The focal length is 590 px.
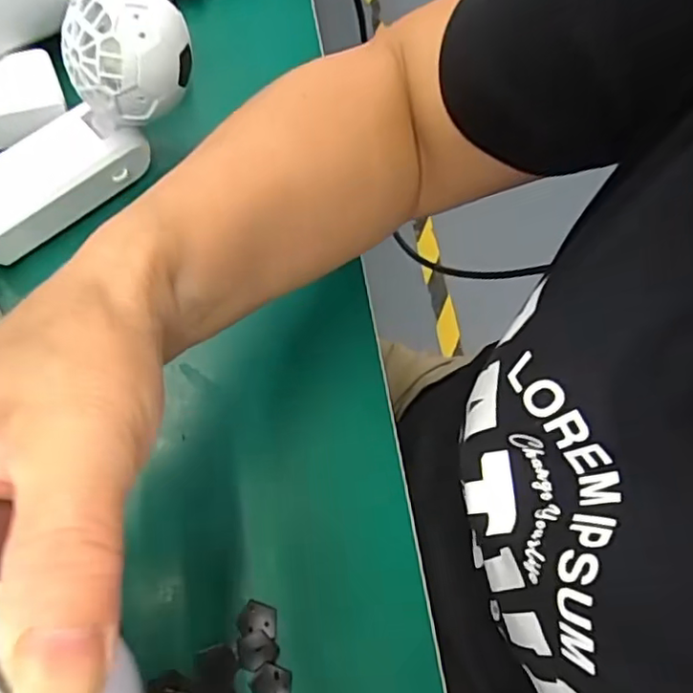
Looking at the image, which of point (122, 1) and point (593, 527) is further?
point (122, 1)

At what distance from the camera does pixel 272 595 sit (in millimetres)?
269

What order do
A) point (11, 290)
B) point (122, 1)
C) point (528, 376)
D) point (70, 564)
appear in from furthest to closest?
point (11, 290) > point (122, 1) > point (528, 376) > point (70, 564)

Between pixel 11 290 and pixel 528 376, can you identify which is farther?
pixel 11 290

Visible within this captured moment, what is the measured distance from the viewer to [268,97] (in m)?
0.25

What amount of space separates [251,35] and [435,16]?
0.784 feet

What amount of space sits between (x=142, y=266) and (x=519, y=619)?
0.578ft

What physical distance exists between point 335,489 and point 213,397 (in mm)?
80

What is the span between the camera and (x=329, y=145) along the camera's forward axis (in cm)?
23.7

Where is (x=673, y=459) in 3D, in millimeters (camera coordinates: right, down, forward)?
(94, 35, 189)

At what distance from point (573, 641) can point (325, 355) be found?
0.18 metres

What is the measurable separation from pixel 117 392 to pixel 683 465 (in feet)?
0.53

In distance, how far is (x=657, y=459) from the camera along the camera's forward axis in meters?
0.19

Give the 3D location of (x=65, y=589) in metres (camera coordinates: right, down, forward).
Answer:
(-0.050, 0.043, 0.094)

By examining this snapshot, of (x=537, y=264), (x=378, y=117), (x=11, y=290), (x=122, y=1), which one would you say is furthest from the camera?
(x=537, y=264)

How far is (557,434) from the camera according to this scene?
218 millimetres

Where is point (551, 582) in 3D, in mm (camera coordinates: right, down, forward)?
(64, 76, 194)

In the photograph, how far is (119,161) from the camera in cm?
33.0

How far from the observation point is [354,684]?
0.825 ft

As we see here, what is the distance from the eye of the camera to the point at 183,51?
0.31 metres

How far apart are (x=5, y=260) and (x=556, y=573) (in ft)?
1.00

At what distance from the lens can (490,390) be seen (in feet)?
0.78

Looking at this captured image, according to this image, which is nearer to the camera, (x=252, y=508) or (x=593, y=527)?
(x=593, y=527)
